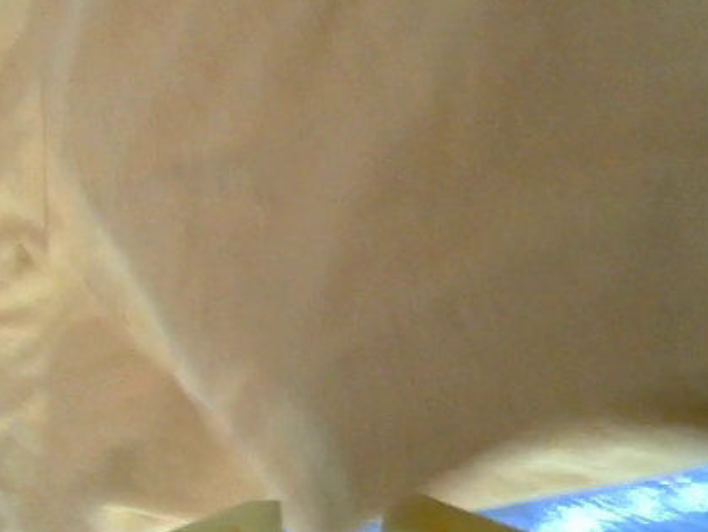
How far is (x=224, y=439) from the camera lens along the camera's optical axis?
0.19m

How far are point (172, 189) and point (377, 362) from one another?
2.92 inches

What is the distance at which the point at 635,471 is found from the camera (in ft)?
0.42

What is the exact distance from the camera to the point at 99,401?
0.757ft

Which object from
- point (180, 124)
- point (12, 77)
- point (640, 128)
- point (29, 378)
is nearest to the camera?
point (640, 128)

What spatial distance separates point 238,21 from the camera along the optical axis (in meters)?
0.15

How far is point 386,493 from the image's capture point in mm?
148

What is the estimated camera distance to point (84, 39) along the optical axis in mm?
177

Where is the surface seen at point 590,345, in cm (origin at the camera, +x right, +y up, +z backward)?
(4.3, -1.5, -12.3)

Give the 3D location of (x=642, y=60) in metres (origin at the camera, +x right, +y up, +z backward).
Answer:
(0.047, 0.034, -0.111)

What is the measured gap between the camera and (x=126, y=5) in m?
0.17

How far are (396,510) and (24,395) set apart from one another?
0.731 ft

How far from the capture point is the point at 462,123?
0.13m

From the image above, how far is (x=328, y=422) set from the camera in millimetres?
151

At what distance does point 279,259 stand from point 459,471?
0.207 feet

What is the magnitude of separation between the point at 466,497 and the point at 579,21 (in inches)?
3.97

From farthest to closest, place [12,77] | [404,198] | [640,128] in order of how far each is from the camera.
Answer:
[12,77] → [404,198] → [640,128]

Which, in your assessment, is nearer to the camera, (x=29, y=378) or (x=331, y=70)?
(x=331, y=70)

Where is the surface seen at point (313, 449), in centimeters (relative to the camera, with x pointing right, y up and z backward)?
(-1.0, -4.3, -15.5)

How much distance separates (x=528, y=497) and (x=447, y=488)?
0.059 feet

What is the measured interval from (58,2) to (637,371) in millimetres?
172

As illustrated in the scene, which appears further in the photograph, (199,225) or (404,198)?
(199,225)

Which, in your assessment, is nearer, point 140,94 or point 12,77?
point 140,94
